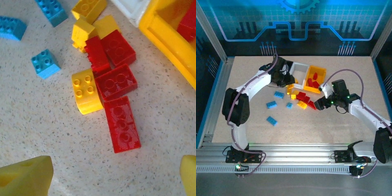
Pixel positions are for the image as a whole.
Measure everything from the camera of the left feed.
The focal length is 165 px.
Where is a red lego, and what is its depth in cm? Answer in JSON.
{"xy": [122, 124], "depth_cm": 19.7}
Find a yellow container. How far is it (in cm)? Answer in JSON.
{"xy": [176, 50], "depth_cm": 19.1}
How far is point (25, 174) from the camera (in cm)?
6.9
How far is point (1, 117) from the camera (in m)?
0.257
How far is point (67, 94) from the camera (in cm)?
24.6
